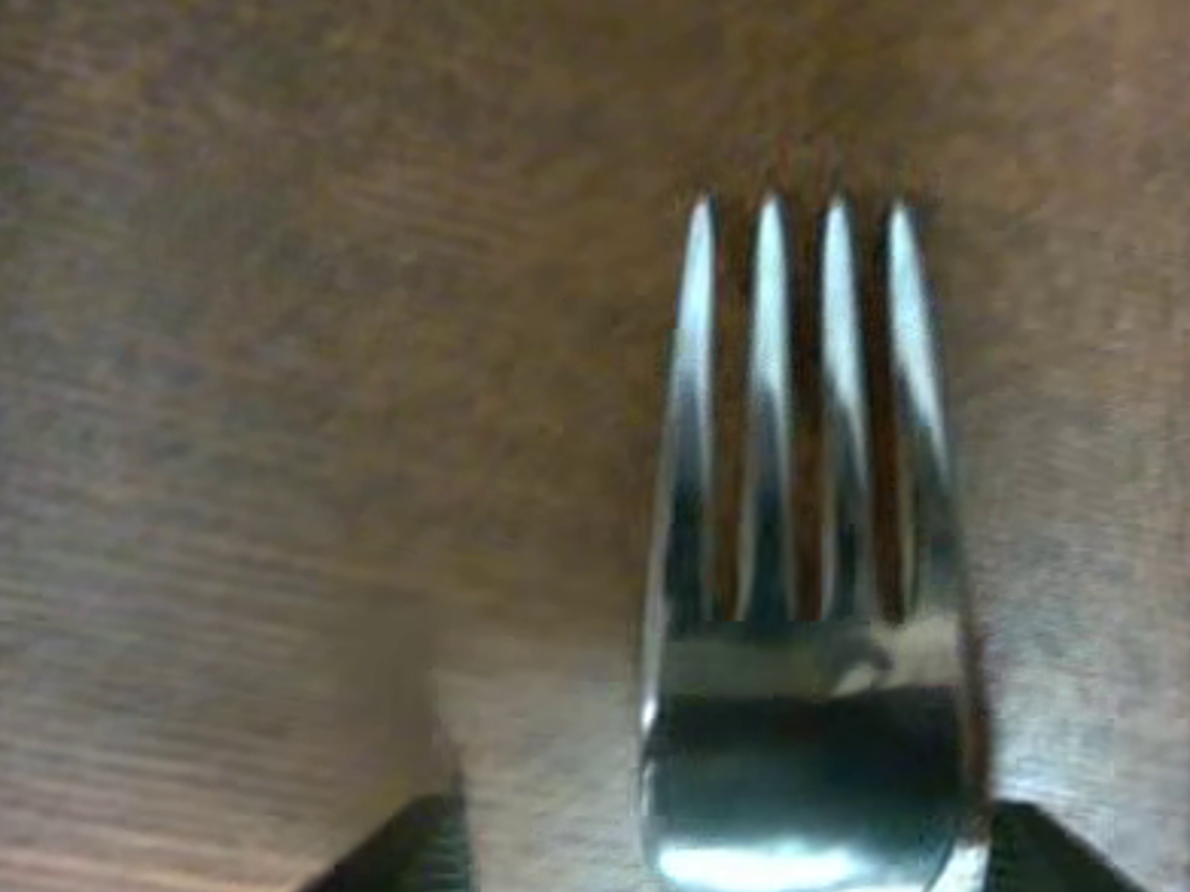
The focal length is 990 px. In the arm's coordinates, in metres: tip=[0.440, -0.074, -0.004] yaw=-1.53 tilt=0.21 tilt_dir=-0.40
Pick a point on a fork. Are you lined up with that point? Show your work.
Fork: pixel (808, 802)
Spot straight below the gripper: (713, 845)
Gap right in the image ≈ 0.008 m
Gap up in the image ≈ 0.008 m
Image right, in the arm's axes = (cos(yaw), sin(yaw)) = (cos(-1.53), sin(-1.53)) = (0.041, -0.999)
Image up, in the arm's axes = (-sin(yaw), cos(yaw)) = (0.999, 0.041)
Move = gap right × image right + gap up × image up = 0.008 × (0.041, -0.999) + 0.008 × (0.999, 0.041) = (0.008, -0.008) m
Goal = tip + move = (0.440, -0.074) + (0.008, -0.008) = (0.448, -0.082) m
Length of the move = √(0.008² + (-0.008)²) = 0.011 m
Lined up (within 0.02 m)? 0.011 < 0.02, so yes
